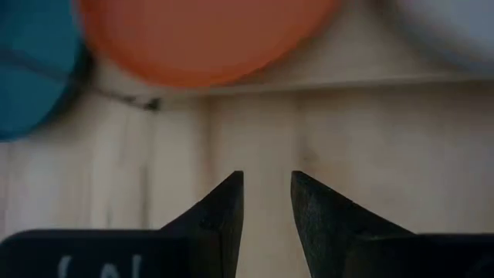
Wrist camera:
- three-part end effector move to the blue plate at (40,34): 9.7 inches to the left; 2.9 inches up; 8.1 inches forward.
